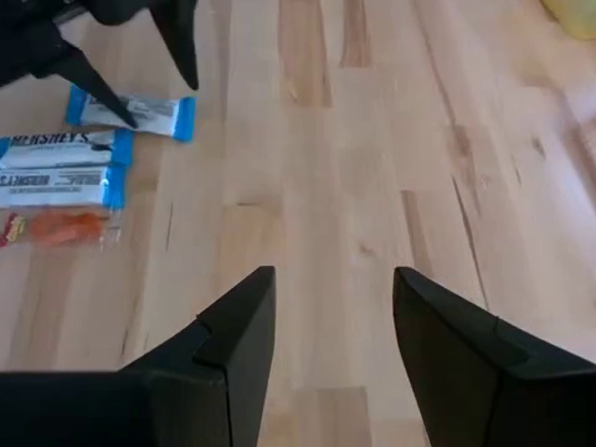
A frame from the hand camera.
Prompt: Which is farther away in this picture, the spot at pixel (483, 253) or the spot at pixel (222, 21)? Reply in plain English.
Response: Given the spot at pixel (483, 253) and the spot at pixel (222, 21), the farther one from the lens is the spot at pixel (222, 21).

Prompt: Guess how far the spot at pixel (363, 27) is from the lens. Reply in plain English.
Response: The camera sees the spot at pixel (363, 27) at a depth of 15.1 inches.

Prompt: closest to cam between the spot at pixel (248, 214) and the spot at pixel (262, 54)? Reply in plain English.
Response: Checking the spot at pixel (248, 214) against the spot at pixel (262, 54), the one with less depth is the spot at pixel (248, 214).

Prompt: Depth to the spot at pixel (323, 420), please. Reply in plain English.
Response: The spot at pixel (323, 420) sits 8.9 inches from the camera.

Prompt: distance from camera to the spot at pixel (292, 58)? Reply in plain English.
Response: From the viewpoint of this photo, the spot at pixel (292, 58) is 14.0 inches away.

